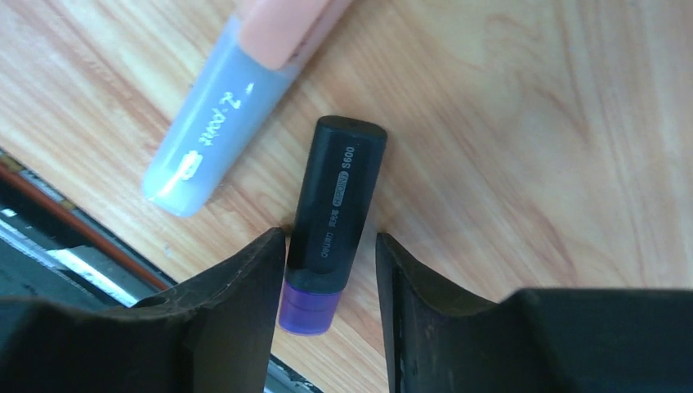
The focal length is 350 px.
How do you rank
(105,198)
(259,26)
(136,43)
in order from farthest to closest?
(105,198)
(136,43)
(259,26)

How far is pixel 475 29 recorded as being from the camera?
0.101 m

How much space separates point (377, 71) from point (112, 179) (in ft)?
0.380

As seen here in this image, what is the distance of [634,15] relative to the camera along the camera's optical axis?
96 mm

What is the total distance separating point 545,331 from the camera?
0.104 ft

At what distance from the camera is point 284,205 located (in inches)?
5.66

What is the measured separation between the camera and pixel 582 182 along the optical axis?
0.127m

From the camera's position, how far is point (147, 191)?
12.8 cm

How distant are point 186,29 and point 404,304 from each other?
10.2 cm

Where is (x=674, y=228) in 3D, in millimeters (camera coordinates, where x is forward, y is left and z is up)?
(135, -129, -13)

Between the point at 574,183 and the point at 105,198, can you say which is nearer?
the point at 574,183

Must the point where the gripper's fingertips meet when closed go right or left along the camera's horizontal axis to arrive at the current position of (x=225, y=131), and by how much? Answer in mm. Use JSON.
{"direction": "left", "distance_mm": 31}

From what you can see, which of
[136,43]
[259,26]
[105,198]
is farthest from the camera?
[105,198]

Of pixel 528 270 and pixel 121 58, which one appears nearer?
pixel 121 58

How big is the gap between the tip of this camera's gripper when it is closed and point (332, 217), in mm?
25

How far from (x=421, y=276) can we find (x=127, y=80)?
11.4 cm

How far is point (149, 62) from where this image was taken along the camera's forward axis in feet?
0.374

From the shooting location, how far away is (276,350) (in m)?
0.208

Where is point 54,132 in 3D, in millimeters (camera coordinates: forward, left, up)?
(132, 110, 24)

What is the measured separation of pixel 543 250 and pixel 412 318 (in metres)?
0.102

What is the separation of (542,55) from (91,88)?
0.148m

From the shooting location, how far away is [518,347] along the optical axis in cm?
3.5

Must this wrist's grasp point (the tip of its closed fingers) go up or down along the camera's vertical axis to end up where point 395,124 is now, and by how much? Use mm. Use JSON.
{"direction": "up", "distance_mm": 42}

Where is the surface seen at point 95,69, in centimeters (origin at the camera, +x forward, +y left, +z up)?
(11.7, 8.3, 4.2)

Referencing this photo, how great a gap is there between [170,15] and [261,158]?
0.174 feet

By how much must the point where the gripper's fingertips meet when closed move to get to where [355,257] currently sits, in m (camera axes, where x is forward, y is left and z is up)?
(0.008, -0.012, -0.010)

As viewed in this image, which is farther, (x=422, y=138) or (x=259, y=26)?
(x=422, y=138)
